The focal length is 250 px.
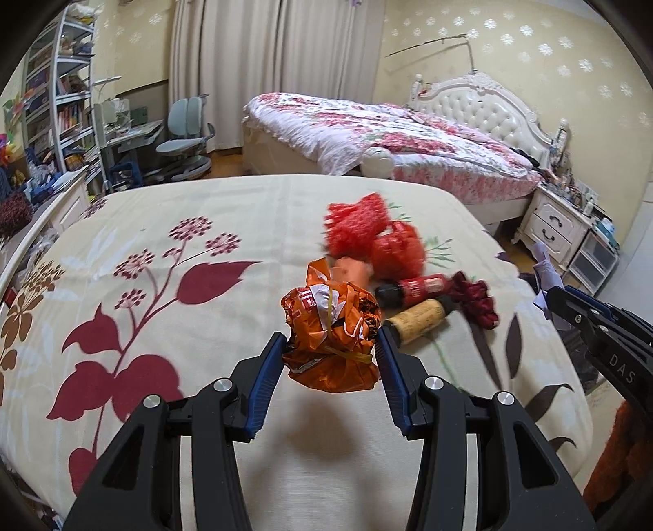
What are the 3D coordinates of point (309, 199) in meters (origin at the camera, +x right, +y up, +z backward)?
(-0.026, 0.106, -0.344)

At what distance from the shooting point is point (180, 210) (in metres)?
0.307

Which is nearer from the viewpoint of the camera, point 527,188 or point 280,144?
point 280,144

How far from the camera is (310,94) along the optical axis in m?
2.363

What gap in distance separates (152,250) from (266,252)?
0.463 feet

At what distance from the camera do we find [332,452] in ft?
0.396

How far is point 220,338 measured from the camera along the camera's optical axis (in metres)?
0.171

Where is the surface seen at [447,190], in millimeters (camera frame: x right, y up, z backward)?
(466, 331, -860)

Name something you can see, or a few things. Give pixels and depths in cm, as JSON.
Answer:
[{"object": "dark red cloth", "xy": [476, 300], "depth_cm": 20.1}, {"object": "floral bedspread", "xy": [163, 253], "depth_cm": 23.4}, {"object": "crumpled orange bag", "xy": [331, 332], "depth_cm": 10.1}]

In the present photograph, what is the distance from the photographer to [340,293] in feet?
0.361

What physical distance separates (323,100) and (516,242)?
1.993 metres

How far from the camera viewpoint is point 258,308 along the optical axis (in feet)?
0.643

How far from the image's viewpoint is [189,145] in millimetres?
1698

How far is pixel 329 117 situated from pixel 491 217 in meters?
1.046

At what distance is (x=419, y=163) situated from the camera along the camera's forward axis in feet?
2.349

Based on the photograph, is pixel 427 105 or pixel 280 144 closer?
pixel 280 144

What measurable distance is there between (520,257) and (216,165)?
111.52 inches

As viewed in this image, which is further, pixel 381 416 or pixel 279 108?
pixel 279 108
